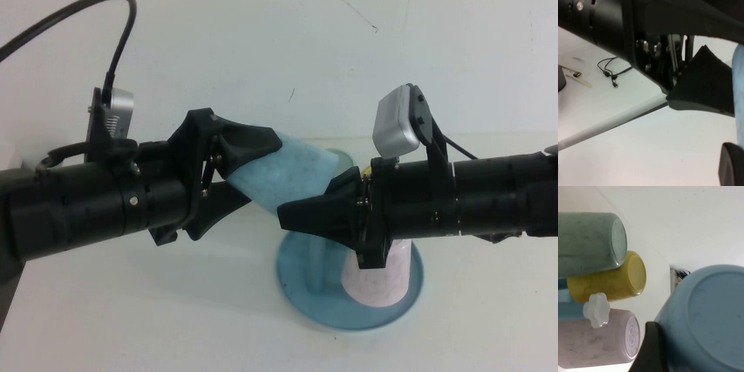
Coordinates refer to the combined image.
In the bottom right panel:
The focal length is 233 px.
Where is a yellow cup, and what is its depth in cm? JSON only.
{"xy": [607, 281], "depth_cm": 27.6}
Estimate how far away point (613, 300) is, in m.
0.299
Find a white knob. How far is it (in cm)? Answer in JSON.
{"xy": [596, 310], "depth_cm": 20.7}
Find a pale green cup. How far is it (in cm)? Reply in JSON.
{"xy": [575, 244], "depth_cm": 22.8}
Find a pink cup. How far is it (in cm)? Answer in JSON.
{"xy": [594, 340], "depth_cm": 25.3}
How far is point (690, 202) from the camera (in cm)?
55.3
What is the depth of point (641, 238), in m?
0.768
